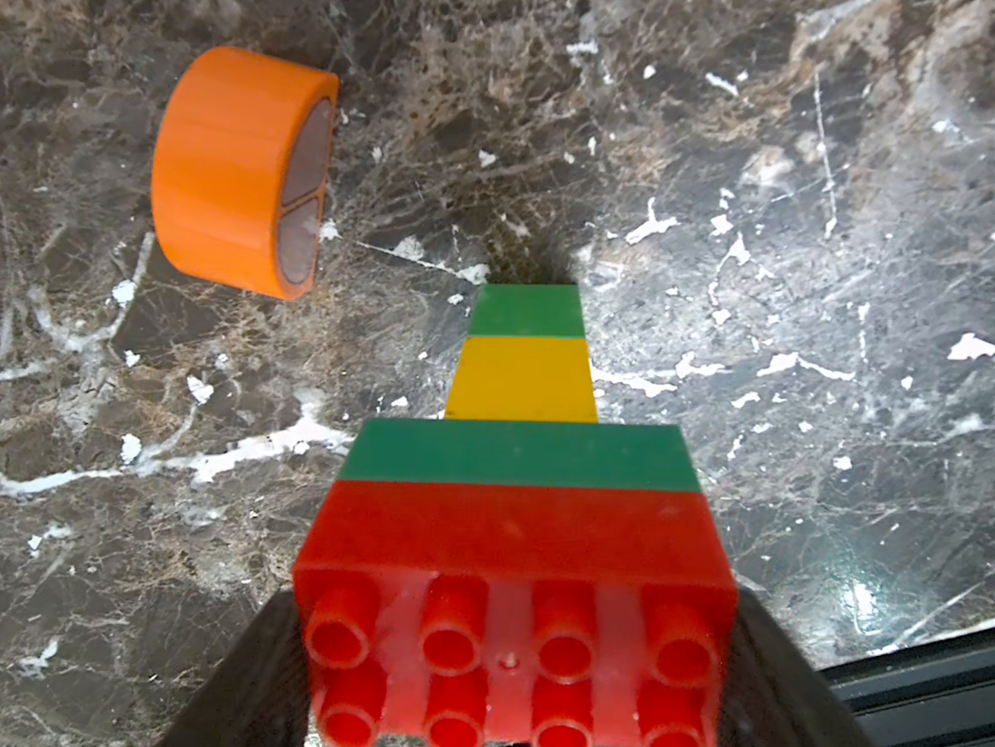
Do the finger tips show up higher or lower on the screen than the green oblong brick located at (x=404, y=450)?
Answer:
The finger tips are lower in the frame.
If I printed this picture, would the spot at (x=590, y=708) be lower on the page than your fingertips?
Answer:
Yes.
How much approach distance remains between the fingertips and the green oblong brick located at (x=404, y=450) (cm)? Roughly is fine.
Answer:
In the gripper's forward direction, the gap from the tips to the green oblong brick located at (x=404, y=450) measures 2 cm.
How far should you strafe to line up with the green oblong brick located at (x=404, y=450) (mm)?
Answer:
With respect to the gripper tips, the lateral displacement of the green oblong brick located at (x=404, y=450) is 19 mm to the left.
